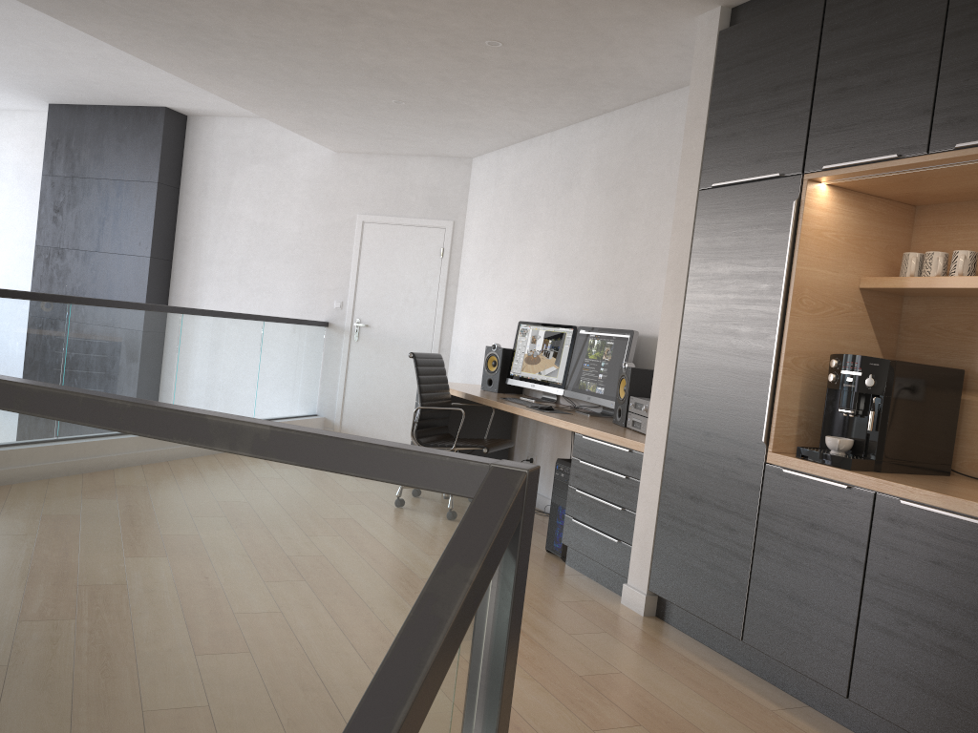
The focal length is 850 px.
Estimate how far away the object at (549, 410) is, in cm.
510.0
